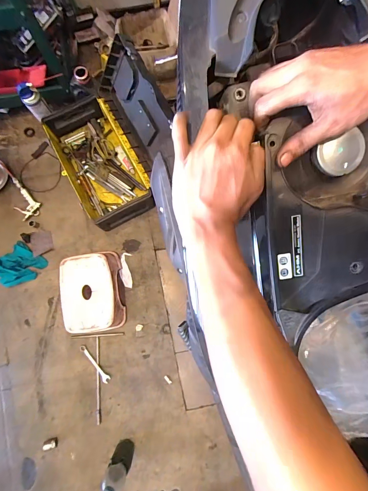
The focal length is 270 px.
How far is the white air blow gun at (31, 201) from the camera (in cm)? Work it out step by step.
Opposite edges: (11, 177), (41, 208)
Real span ≈ 17.5 cm
Apparent span = sqrt((41 - 11)^2 + (208 - 177)^2) = 43 px
Distance from the camera = focal length * real span / apparent span = 270 * 17.5 / 43 = 109.9 cm
